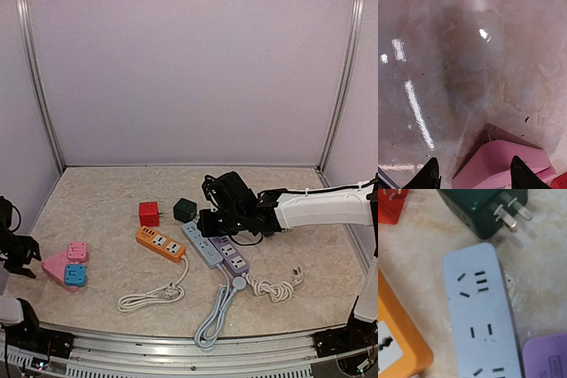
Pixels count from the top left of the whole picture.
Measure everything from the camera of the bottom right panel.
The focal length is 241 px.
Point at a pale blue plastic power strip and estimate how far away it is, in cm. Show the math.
Pixel: (479, 316)
Endpoints: (449, 318), (510, 309)
Span in pixels = sqrt((510 - 449)**2 + (318 - 309)**2) = 62 px
Real span ~ 4.4 cm
Depth = focal length * real span / span in pixels = 241 * 4.4 / 62 = 17.1 cm
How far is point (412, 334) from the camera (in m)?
0.196
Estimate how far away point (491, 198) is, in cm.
16.1
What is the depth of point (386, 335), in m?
0.185
